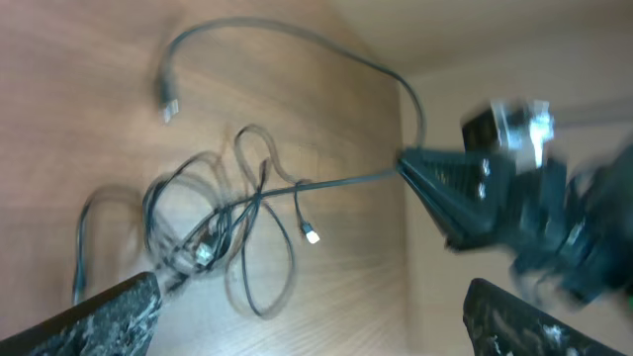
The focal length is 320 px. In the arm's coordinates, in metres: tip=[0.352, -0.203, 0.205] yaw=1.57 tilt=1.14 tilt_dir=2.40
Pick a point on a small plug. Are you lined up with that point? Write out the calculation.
Small plug: pixel (311, 233)
Spot straight below the gripper: (45, 275)
Error right in the picture ≈ 0.312 m
Error up in the picture ≈ 0.057 m
Picture right, in the arm's axes = (cos(yaw), sin(yaw)) = (cos(1.57), sin(1.57)) = (0.001, 1.000)
Picture up, in the arm's axes = (-sin(yaw), cos(yaw)) = (-1.000, 0.001)
Move = error right × picture right + error up × picture up = 0.312 × (0.001, 1.000) + 0.057 × (-1.000, 0.001) = (-0.057, 0.312) m
Target = tip + move = (0.352, -0.203) + (-0.057, 0.312) = (0.295, 0.109) m
Length of the move = √((-0.057)² + 0.312²) = 0.317 m
Lined up (within 0.02 m)? 0.317 ≥ 0.02, so no
